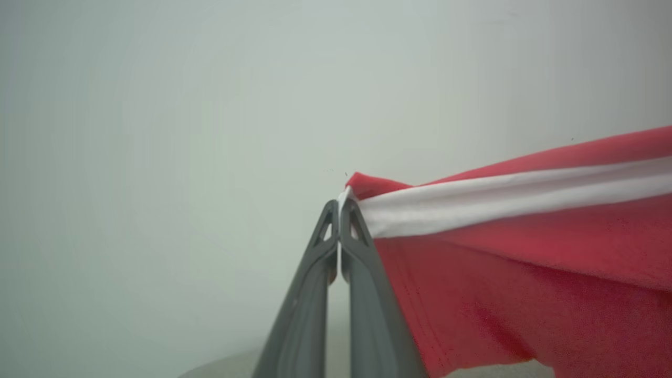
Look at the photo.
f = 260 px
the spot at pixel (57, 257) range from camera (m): 0.537
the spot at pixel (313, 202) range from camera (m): 0.580
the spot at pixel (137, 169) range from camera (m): 0.524
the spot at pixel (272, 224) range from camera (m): 0.581
